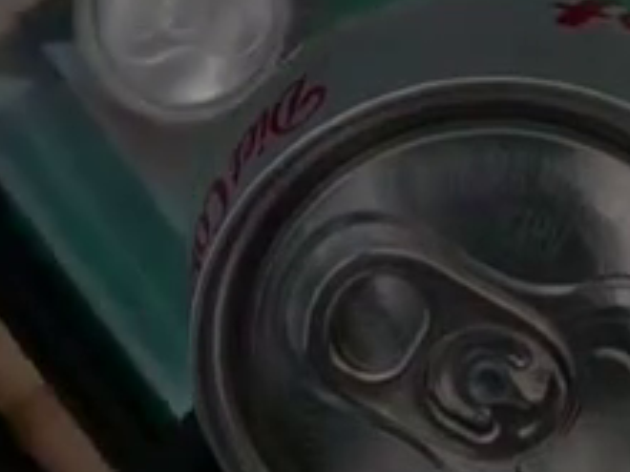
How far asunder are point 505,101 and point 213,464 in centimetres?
4.3

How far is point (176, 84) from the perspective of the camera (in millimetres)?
235

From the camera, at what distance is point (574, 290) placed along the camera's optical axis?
0.090 metres

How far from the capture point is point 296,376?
0.306 ft

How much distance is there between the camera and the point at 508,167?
3.45 inches

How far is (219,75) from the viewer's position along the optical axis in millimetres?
234

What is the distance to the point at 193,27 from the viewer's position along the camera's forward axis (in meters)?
0.233

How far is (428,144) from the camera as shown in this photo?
88 mm

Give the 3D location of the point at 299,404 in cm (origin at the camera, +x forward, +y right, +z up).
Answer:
(9.4, -0.1, -1.7)

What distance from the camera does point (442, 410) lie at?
0.094 m

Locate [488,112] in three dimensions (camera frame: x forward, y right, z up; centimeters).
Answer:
(8.7, 1.6, 1.2)

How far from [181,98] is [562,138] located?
0.161 meters

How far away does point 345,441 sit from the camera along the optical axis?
95 mm

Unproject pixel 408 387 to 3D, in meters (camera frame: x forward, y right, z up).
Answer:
(0.094, 0.010, -0.016)

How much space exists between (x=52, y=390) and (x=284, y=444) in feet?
0.990
